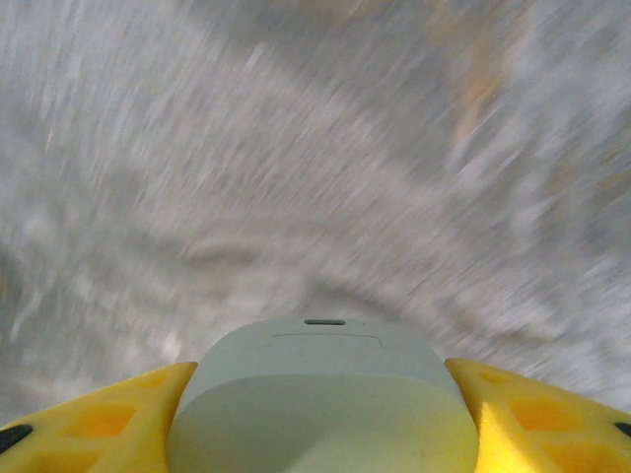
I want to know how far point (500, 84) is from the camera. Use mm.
102 millimetres

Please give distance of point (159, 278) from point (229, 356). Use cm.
5.2 centimetres

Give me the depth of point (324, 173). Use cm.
10.8 centimetres

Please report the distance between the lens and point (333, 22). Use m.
0.097 metres

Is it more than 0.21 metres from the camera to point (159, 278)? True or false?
False

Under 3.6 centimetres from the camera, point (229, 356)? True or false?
False

